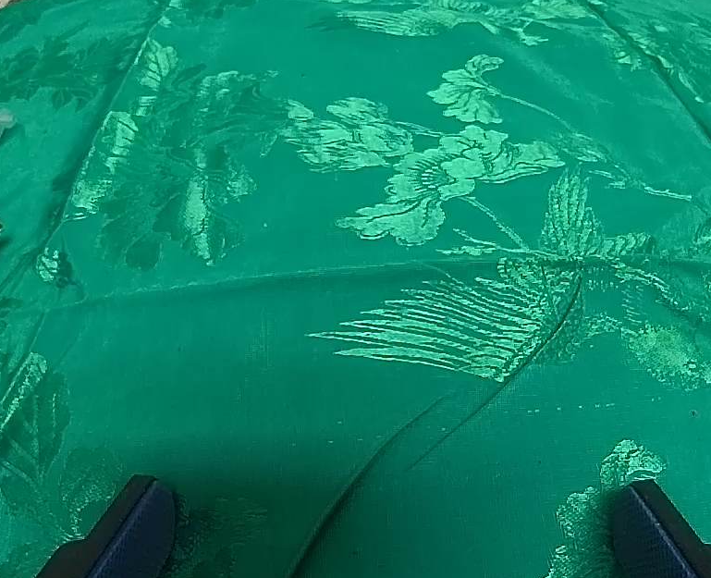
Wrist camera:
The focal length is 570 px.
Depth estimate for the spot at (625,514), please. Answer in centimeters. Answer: 9.3 centimeters
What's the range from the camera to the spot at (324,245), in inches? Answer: 6.0 inches
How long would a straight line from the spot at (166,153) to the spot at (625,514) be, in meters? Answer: 0.176 meters
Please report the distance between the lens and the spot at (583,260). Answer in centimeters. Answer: 14.4 centimeters
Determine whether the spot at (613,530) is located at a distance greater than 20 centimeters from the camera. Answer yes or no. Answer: no
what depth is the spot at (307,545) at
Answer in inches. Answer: 4.0 inches
